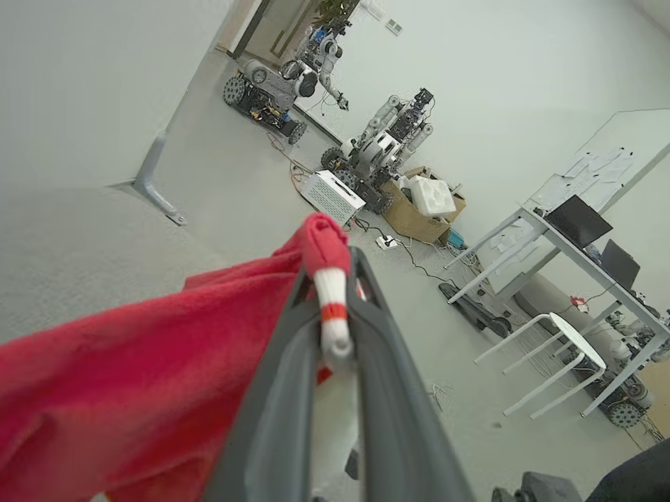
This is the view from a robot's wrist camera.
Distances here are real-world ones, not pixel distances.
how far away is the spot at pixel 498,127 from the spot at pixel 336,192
8.8 feet
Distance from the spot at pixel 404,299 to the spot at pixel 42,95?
6.6 feet
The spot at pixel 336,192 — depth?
6.4 feet
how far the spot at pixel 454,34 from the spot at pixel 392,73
2.3 feet
